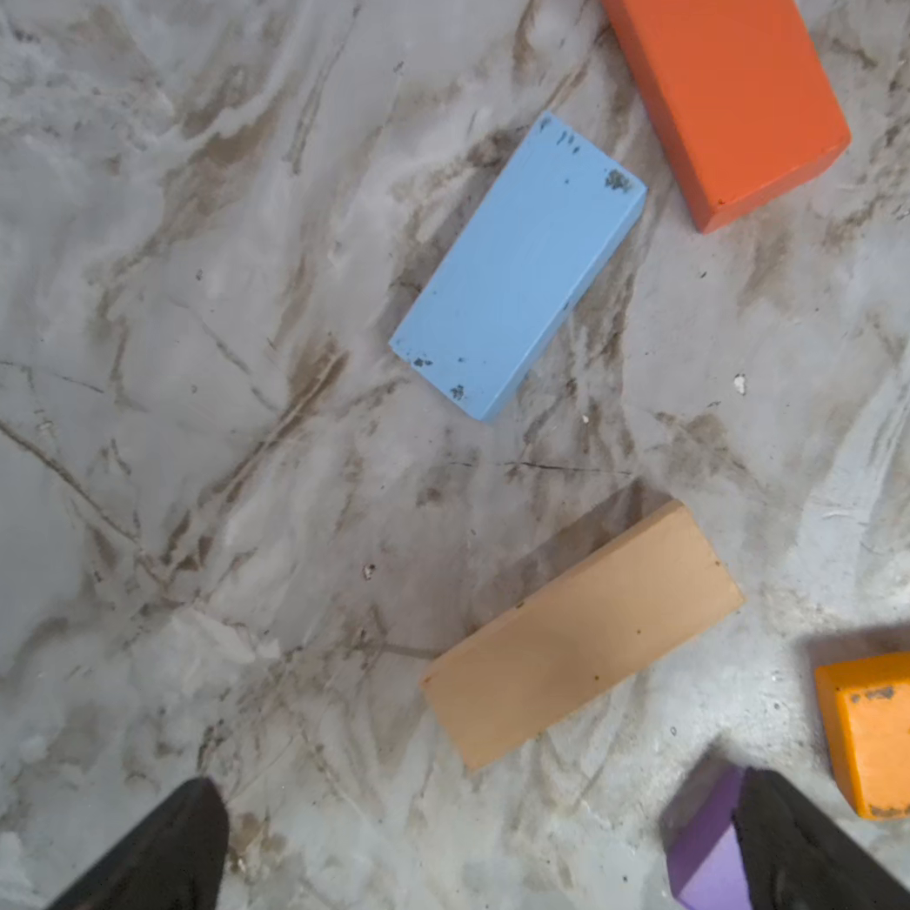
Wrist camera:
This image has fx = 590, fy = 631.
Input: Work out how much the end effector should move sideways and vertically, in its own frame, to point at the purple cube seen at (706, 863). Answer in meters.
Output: 0.051 m right; 0.045 m down
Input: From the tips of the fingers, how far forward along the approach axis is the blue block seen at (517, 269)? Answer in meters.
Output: 0.077 m
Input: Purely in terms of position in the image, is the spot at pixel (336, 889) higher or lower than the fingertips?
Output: lower
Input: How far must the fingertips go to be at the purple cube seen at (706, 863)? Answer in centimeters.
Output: 7.2 cm
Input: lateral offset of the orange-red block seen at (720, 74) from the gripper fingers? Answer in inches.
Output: 2.0 in right
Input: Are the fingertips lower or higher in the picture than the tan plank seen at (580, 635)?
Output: lower
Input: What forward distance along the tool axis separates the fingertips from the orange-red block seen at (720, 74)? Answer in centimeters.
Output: 8.3 cm
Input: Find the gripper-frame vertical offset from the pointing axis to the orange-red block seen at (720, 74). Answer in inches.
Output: 4.1 in up
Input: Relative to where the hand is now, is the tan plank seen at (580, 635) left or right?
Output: right
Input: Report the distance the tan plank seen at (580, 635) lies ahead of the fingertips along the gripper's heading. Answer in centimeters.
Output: 4.5 cm
